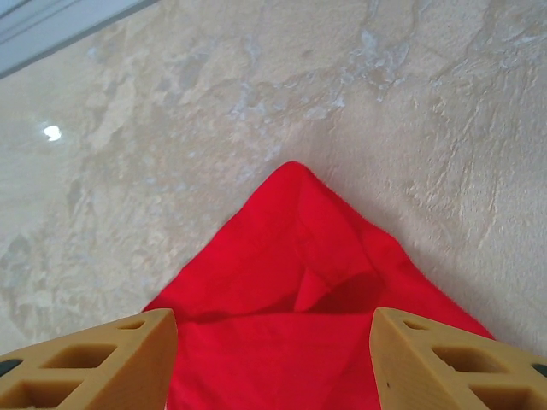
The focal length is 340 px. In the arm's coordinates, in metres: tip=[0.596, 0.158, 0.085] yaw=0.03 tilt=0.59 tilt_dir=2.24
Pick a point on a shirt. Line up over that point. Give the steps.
Shirt: pixel (295, 248)
Where the gripper would land: (324, 278)
Offset right in the image: about -0.015 m
Offset up in the image: about 0.011 m
Image right, in the arm's axes = (cos(yaw), sin(yaw)) = (cos(0.03), sin(0.03)) = (1.000, 0.030)
Image up, in the arm's axes = (-sin(yaw), cos(yaw)) = (-0.030, 1.000)
Move = offset right * image right + offset up * image up = -0.015 * (1.000, 0.030) + 0.011 * (-0.030, 1.000) = (-0.015, 0.011) m
Target = tip + move = (0.596, 0.158) + (-0.015, 0.011) = (0.581, 0.169) m
Distance to move = sqrt((-0.015)^2 + 0.011^2) = 0.019 m
Lined up to begin with (within 0.02 m)? 0.019 < 0.02, so yes
